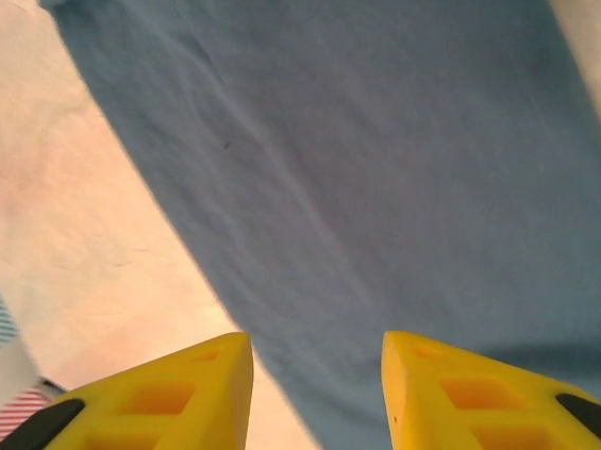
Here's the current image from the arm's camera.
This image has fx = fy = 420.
| lateral correction for the cloth near x=377, y=131 | right |
| Up/down to aim the fingers at the cloth near x=377, y=131 (camera frame) | up |
| forward reach from the jaw tips to the cloth near x=377, y=131 | 0.09 meters |
